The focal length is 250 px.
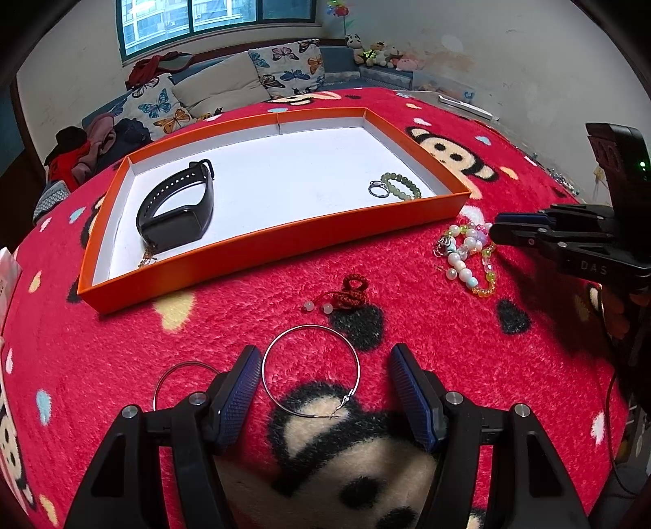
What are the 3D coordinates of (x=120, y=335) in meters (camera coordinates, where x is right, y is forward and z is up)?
(-0.135, 0.120, -0.034)

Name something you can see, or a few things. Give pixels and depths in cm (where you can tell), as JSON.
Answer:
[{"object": "colourful bead bracelet", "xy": [468, 256]}, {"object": "large silver hoop", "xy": [311, 370]}, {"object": "black watch band", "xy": [179, 208]}, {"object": "small ring", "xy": [376, 189]}, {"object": "green bead bracelet", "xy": [401, 185]}, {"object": "red knotted charm", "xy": [352, 293], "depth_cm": 14.0}]

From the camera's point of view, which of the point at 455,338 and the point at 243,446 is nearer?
the point at 243,446

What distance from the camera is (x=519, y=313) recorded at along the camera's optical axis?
0.145 m

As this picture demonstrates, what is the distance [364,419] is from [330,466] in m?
0.029

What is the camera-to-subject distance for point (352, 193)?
0.200 meters

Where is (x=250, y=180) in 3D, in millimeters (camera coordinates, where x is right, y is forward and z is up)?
(-68, 204, 92)

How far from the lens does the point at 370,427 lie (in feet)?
0.346

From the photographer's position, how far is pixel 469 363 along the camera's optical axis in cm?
12.5

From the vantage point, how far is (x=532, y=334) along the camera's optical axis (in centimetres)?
13.4

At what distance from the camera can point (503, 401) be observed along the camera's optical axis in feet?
0.358

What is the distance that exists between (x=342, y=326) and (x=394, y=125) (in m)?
0.313

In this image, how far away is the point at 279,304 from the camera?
0.464ft

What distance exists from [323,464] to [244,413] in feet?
0.148

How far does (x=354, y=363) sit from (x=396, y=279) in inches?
2.50

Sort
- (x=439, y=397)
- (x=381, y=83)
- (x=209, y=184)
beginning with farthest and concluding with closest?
(x=381, y=83), (x=209, y=184), (x=439, y=397)

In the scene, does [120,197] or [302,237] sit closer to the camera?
[302,237]

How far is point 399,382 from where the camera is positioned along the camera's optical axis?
0.103 meters
